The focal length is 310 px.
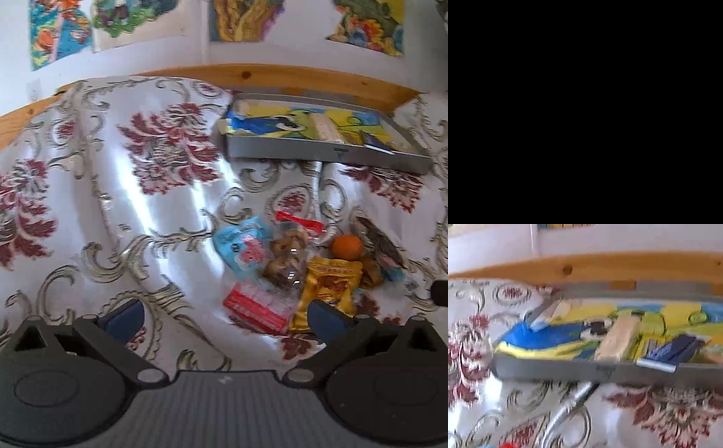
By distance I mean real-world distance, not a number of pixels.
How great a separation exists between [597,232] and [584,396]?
1.315 feet

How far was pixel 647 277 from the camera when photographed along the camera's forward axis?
59.1 cm

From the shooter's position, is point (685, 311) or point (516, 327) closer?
point (516, 327)

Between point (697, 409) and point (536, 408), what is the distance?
207 mm

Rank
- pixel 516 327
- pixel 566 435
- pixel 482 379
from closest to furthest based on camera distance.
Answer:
pixel 566 435
pixel 482 379
pixel 516 327

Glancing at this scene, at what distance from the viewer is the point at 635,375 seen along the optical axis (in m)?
0.373

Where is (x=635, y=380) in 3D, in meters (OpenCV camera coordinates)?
(0.060, 0.053, 0.375)

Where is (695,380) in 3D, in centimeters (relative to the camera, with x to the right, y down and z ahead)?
(12.7, 4.9, 34.9)

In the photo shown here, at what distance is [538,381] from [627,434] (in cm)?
16.9

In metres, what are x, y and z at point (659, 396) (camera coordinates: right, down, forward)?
(0.085, 0.069, 0.354)

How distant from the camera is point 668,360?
1.175ft

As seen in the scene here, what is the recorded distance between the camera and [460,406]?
1.368ft

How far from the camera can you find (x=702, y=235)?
1.964 feet

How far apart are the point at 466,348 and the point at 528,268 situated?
24.6cm

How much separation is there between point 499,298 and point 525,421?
0.260 m

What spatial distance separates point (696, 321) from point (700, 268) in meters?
0.106

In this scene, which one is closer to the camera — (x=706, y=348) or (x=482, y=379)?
(x=706, y=348)

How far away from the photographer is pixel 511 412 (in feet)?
1.380

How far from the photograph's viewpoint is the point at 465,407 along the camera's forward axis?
0.418 m

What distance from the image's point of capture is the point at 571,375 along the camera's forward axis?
406mm

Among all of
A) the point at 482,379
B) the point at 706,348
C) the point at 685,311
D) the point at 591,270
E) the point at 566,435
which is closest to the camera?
the point at 566,435

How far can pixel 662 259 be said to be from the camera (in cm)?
57.2

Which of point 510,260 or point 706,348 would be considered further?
point 510,260
